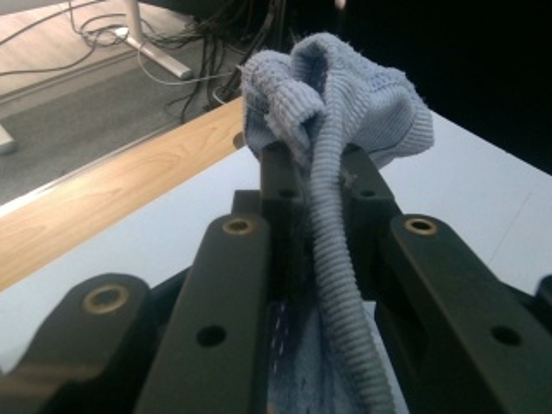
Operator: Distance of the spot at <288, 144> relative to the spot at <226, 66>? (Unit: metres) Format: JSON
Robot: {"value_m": 1.853}
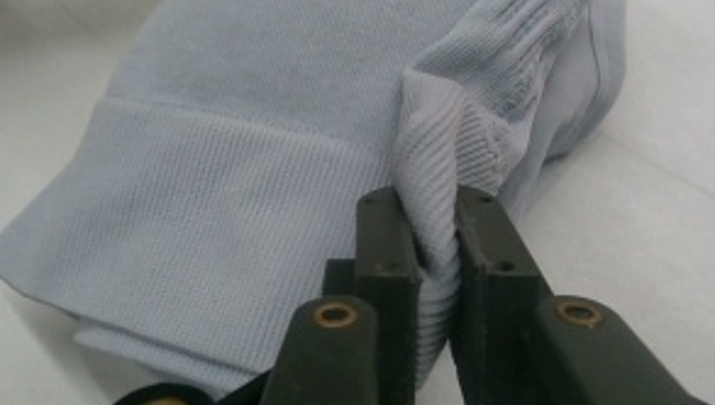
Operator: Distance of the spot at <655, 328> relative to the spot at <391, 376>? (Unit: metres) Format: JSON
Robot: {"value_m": 0.107}
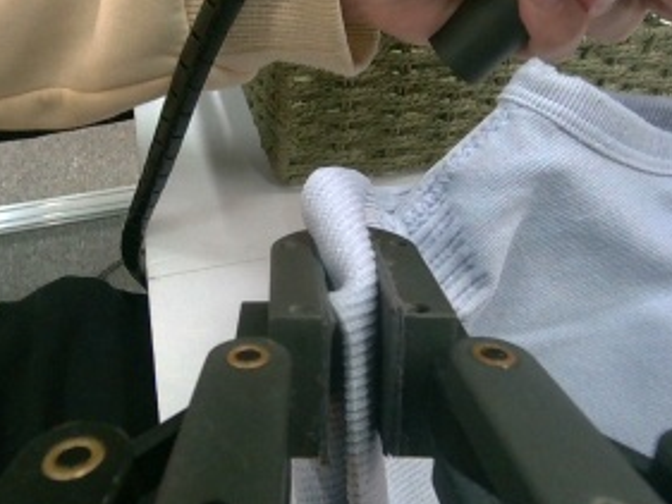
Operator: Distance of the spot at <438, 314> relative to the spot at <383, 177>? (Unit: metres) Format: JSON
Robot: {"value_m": 0.231}
